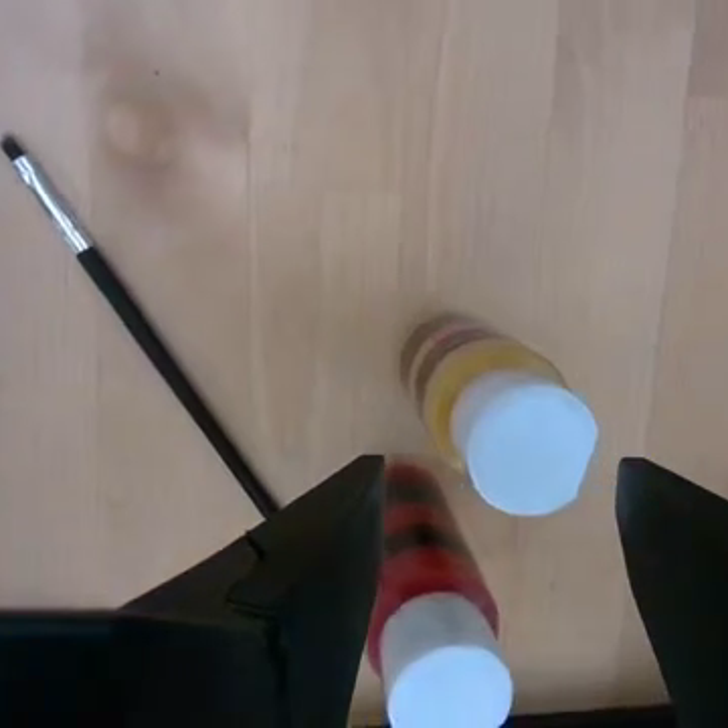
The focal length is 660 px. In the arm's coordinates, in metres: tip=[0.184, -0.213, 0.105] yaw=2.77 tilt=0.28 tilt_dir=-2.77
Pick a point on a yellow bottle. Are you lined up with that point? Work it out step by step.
Yellow bottle: pixel (498, 411)
Spot straight below the gripper: (464, 446)
Error right in the picture ~ 0.006 m
Error up in the picture ~ 0.007 m
Picture right, in the arm's axes = (cos(yaw), sin(yaw)) = (cos(2.77), sin(2.77)) = (-0.932, 0.363)
Picture up, in the arm's axes = (-sin(yaw), cos(yaw)) = (-0.363, -0.932)
Move = error right * picture right + error up * picture up = 0.006 * (-0.932, 0.363) + 0.007 * (-0.363, -0.932) = (-0.008, -0.004) m
New position = tip + move = (0.184, -0.213) + (-0.008, -0.004) = (0.176, -0.217) m
Length of the move = sqrt((-0.008)**2 + (-0.004)**2) = 0.009 m
Lined up (within 0.02 m)? 0.009 < 0.02, so yes
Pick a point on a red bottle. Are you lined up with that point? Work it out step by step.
Red bottle: pixel (431, 595)
Spot straight below the gripper: (464, 446)
Error right in the picture ~ -0.005 m
Error up in the picture ~ -0.040 m
Picture right, in the arm's axes = (cos(yaw), sin(yaw)) = (cos(2.77), sin(2.77)) = (-0.932, 0.363)
Picture up, in the arm's axes = (-sin(yaw), cos(yaw)) = (-0.363, -0.932)
Move = error right * picture right + error up * picture up = -0.005 * (-0.932, 0.363) + (-0.040) * (-0.363, -0.932) = (0.019, 0.035) m
New position = tip + move = (0.184, -0.213) + (0.019, 0.035) = (0.203, -0.178) m
Length of the move = sqrt(0.019**2 + 0.035**2) = 0.040 m
Lined up (within 0.02 m)? 0.040 >= 0.02, so no
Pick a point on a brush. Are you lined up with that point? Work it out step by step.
Brush: pixel (142, 332)
Spot straight below the gripper: (464, 446)
Error right in the picture ~ -0.080 m
Error up in the picture ~ 0.015 m
Picture right, in the arm's axes = (cos(yaw), sin(yaw)) = (cos(2.77), sin(2.77)) = (-0.932, 0.363)
Picture up, in the arm's axes = (-sin(yaw), cos(yaw)) = (-0.363, -0.932)
Move = error right * picture right + error up * picture up = -0.080 * (-0.932, 0.363) + 0.015 * (-0.363, -0.932) = (0.069, -0.043) m
New position = tip + move = (0.184, -0.213) + (0.069, -0.043) = (0.253, -0.256) m
Length of the move = sqrt(0.069**2 + (-0.043)**2) = 0.081 m
Lined up (within 0.02 m)? 0.081 >= 0.02, so no
